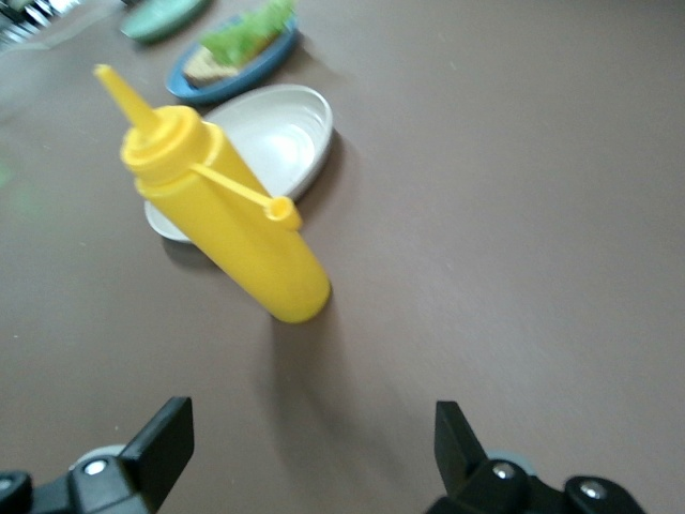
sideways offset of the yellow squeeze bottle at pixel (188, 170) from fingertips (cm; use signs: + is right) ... -5.4
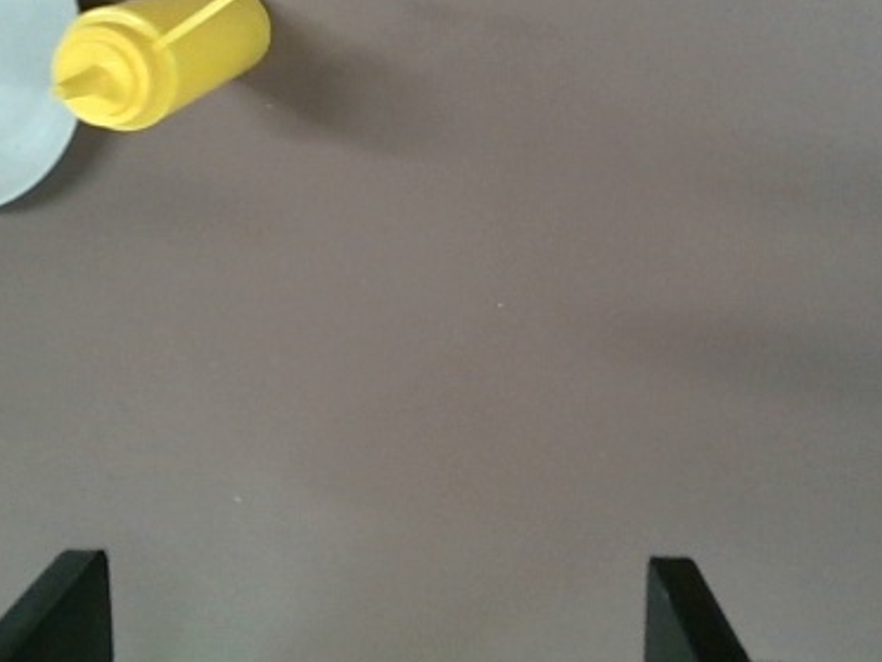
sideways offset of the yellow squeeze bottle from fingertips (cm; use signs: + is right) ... -10.3
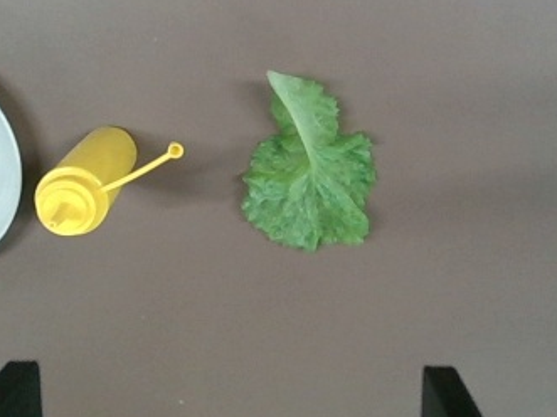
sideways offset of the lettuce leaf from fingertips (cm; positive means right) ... +4.1
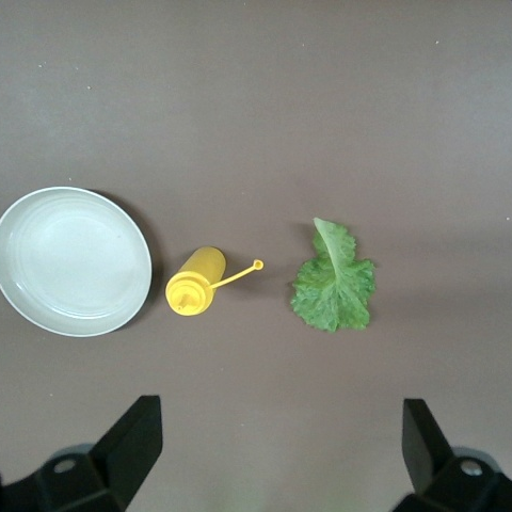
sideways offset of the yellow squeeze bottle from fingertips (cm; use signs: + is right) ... -10.9
